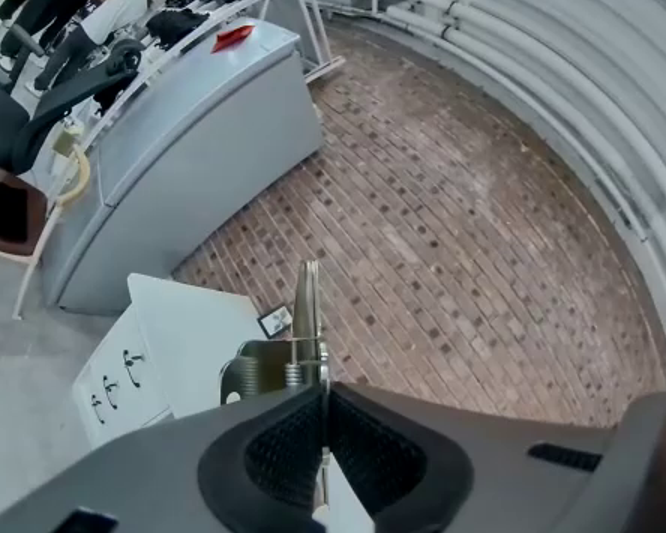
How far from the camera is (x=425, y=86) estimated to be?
1.117 metres

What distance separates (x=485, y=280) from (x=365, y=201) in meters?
0.626

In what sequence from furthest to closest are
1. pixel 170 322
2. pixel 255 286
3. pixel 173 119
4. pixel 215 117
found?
pixel 255 286 > pixel 215 117 > pixel 173 119 > pixel 170 322

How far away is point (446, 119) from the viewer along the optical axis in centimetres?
104.3

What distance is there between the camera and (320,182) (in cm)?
108.9

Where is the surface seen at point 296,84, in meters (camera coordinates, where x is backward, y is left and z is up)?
(-0.698, 0.128, 0.661)

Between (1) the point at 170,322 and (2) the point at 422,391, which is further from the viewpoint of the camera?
(2) the point at 422,391

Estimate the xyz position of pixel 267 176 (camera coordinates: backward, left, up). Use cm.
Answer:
(-101.1, 30.4, 42.7)

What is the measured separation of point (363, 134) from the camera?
43.62 inches

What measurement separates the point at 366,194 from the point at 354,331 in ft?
2.028

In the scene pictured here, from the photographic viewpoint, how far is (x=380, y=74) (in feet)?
3.920

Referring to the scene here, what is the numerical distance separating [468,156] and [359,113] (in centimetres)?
63.0

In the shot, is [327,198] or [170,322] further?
[327,198]

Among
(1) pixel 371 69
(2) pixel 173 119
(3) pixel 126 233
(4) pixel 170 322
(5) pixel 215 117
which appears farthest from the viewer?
(1) pixel 371 69

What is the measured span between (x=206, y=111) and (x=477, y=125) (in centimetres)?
127.4

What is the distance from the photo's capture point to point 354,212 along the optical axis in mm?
1022

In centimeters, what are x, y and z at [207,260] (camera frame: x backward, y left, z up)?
(-111.6, 66.7, 3.7)

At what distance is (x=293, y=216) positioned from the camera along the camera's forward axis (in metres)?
1.074

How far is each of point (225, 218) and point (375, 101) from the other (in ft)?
3.474

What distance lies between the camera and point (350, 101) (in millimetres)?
1177

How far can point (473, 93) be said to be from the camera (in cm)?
105.2

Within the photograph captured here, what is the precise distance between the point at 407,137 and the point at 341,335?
3.358 ft

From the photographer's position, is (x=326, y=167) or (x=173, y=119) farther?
(x=326, y=167)
